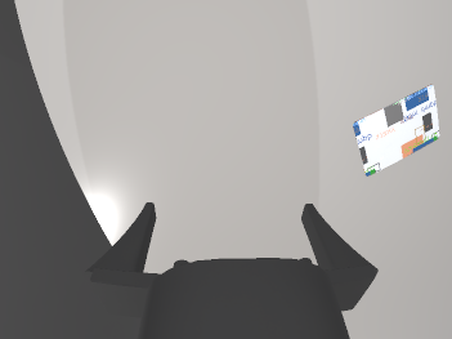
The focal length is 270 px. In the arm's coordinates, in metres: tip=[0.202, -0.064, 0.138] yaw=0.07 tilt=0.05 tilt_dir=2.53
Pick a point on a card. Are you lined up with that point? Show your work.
Card: at (397, 130)
Where the gripper would land: (227, 140)
Gap right in the image ≈ 0.141 m
Gap up in the image ≈ 0.017 m
Image right, in the arm's axes = (cos(yaw), sin(yaw)) = (cos(0.07), sin(0.07)) = (0.998, 0.070)
Image up, in the arm's axes = (-sin(yaw), cos(yaw)) = (-0.070, 0.998)
Move = gap right × image right + gap up × image up = 0.141 × (0.998, 0.070) + 0.017 × (-0.070, 0.998) = (0.140, 0.027) m
Goal = tip + move = (0.202, -0.064) + (0.140, 0.027) = (0.342, -0.037) m
Length of the move = √(0.140² + 0.027²) = 0.143 m
Lined up (within 0.02 m)? 0.143 ≥ 0.02, so no
